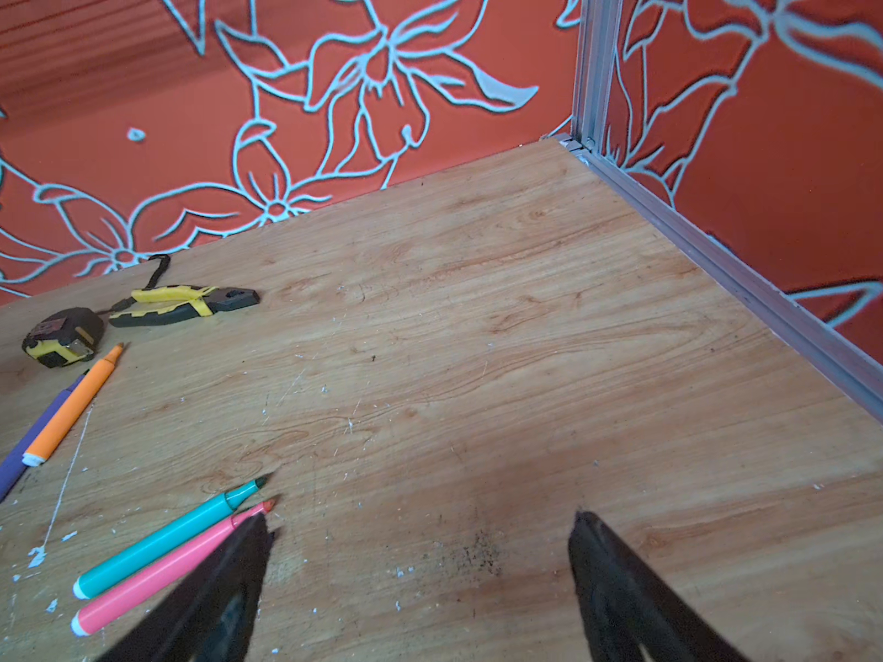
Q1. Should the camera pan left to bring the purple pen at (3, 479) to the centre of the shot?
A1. yes

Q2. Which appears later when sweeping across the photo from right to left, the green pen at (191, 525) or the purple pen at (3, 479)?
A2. the purple pen

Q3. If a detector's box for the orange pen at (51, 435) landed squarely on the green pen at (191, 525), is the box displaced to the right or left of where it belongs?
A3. right

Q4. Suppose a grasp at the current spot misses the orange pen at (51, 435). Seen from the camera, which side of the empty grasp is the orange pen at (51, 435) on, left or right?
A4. left

